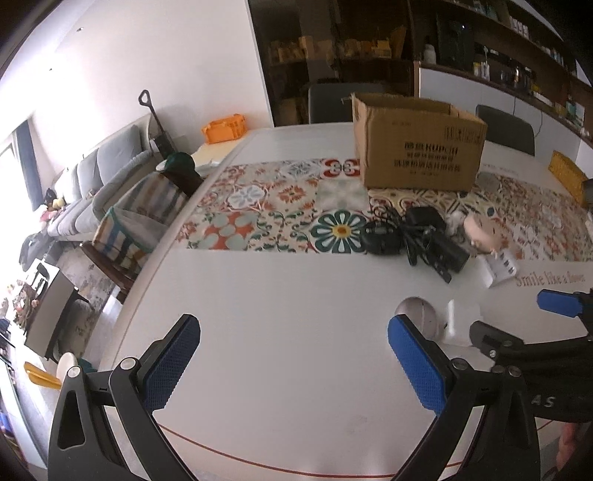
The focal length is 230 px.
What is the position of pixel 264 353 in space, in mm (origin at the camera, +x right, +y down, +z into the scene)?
(-32, 108, 223)

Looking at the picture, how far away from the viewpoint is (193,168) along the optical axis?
55.5cm

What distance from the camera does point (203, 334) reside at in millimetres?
245

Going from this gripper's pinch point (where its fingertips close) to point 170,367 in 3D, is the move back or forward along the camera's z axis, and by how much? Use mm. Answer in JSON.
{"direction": "back", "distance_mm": 58}

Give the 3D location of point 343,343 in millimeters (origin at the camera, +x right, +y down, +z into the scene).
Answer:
(51, 94, 217)

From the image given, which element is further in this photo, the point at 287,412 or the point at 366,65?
the point at 366,65

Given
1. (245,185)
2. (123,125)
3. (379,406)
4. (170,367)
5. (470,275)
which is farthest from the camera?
(123,125)

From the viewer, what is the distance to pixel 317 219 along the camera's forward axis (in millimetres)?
349

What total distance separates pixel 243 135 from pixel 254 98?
313 mm

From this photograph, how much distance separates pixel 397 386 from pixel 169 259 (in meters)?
0.369

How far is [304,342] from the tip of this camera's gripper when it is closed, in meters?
0.113

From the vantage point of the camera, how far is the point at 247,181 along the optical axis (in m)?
0.475

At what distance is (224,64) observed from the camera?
1.197 metres

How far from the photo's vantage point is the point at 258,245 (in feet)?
1.088

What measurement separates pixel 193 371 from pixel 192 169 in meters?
0.517

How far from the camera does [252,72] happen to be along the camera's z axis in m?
1.242

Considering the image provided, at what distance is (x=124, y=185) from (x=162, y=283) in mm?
1660

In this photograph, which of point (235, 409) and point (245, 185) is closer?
point (235, 409)

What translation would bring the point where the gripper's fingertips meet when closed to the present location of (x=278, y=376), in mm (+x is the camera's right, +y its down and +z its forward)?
(-16, 91, 73)

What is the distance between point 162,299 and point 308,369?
228mm

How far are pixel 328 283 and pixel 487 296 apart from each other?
0.217 meters

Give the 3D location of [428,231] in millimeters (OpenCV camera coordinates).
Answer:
(178, -26, 263)

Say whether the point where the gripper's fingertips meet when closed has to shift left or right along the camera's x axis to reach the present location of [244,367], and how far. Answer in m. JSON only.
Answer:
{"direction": "left", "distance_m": 0.052}

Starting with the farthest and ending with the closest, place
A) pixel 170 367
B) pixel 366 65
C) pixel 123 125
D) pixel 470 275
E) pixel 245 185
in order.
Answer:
1. pixel 123 125
2. pixel 366 65
3. pixel 245 185
4. pixel 470 275
5. pixel 170 367

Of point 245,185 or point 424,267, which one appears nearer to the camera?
point 424,267

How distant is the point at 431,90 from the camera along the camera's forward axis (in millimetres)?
788

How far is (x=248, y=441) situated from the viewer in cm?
15.9
